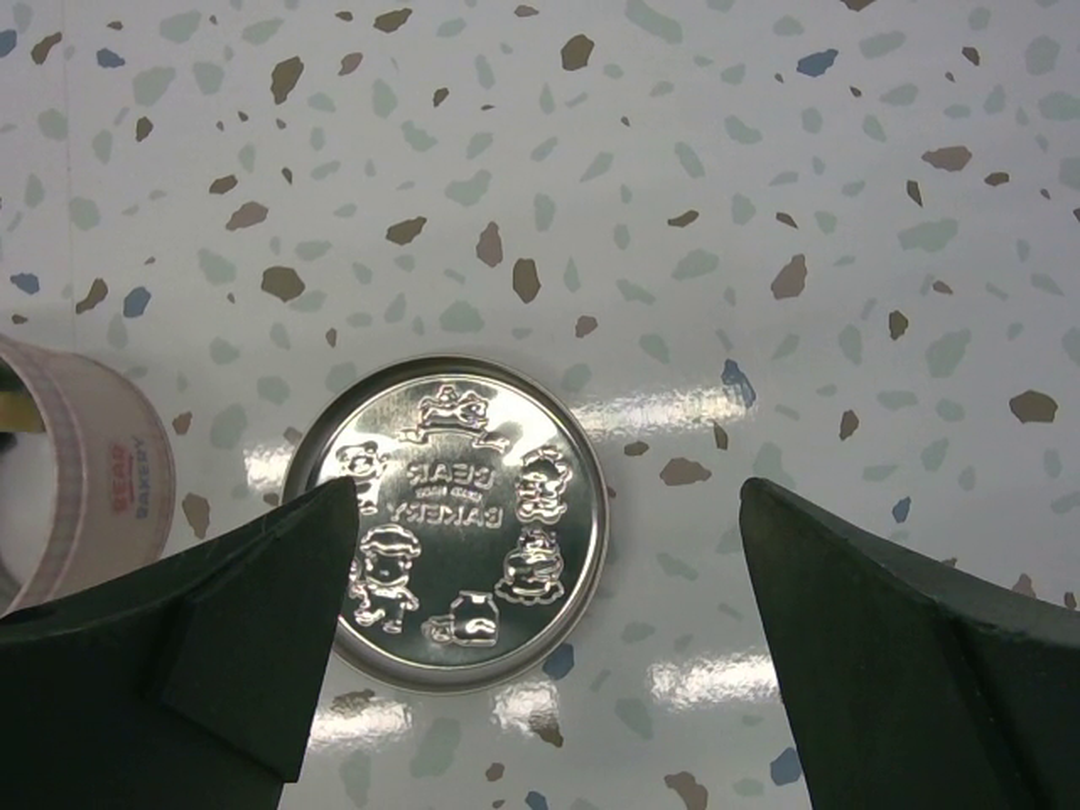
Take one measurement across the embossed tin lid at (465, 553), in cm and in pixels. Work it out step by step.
True size ≈ 14.0 cm
Opposite edges: (402, 363), (508, 678)
Apparent size = √((508 - 402)² + (678 - 363)²) = 332 px
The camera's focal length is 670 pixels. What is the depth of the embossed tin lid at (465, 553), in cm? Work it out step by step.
Distance from the camera = focal length · true size / apparent size = 670 · 14.0 / 332 = 28.3 cm
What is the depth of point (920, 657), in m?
0.077
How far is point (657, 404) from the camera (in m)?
0.286
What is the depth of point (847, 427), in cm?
28.0
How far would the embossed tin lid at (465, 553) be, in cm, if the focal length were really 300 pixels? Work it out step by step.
Distance from the camera = focal length · true size / apparent size = 300 · 14.0 / 332 = 12.7 cm
